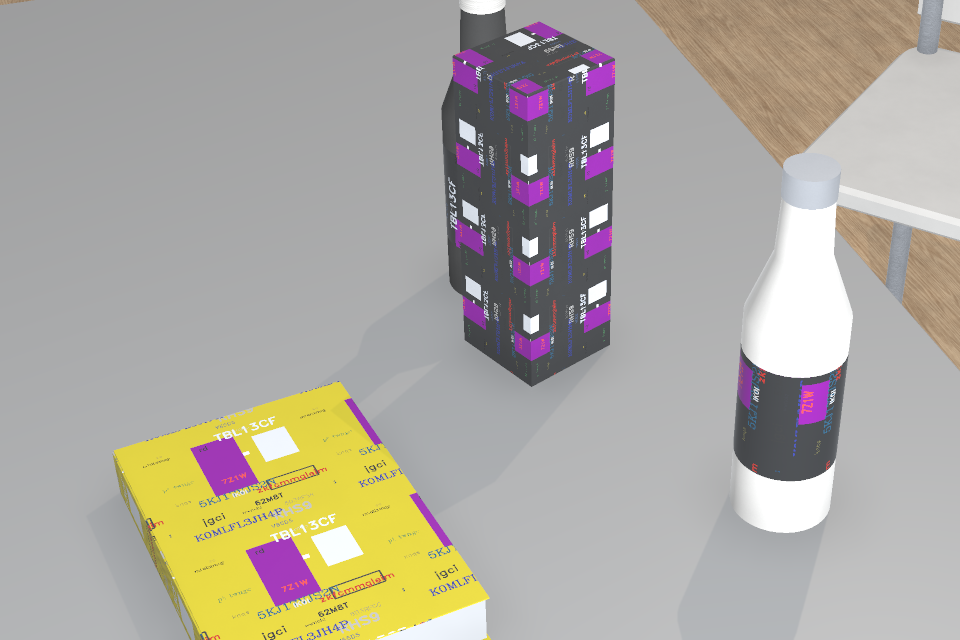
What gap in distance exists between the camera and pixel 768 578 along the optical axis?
3.174ft

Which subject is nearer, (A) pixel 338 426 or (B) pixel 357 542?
(B) pixel 357 542

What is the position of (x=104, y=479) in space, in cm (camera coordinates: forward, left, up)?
(105.5, 23.4, -9.9)

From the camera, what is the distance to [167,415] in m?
1.105

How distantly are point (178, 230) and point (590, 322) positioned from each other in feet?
1.149

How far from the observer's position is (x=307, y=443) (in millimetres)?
1026

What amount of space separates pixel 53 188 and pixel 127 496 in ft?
1.343

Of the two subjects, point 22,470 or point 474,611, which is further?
point 22,470

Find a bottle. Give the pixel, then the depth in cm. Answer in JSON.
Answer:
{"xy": [793, 360], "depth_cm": 92.5}

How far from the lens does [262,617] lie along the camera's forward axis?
908 mm

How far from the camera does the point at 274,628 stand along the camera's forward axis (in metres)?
0.901

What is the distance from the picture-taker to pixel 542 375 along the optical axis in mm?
1119

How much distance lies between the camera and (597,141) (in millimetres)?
1051

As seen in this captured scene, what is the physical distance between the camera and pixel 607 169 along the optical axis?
1069 mm

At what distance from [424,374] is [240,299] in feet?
0.536

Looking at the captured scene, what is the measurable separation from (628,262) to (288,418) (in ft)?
1.025

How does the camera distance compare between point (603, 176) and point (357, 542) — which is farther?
point (603, 176)

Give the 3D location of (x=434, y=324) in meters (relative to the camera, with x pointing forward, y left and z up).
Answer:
(1.179, 0.032, -0.003)
